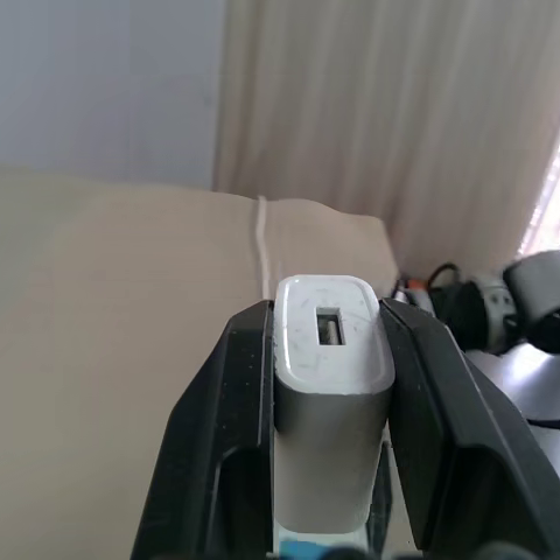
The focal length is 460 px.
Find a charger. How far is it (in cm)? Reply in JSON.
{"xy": [333, 373], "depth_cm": 7.9}
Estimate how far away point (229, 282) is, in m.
0.503
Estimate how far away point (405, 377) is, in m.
0.076
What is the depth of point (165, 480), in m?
0.059
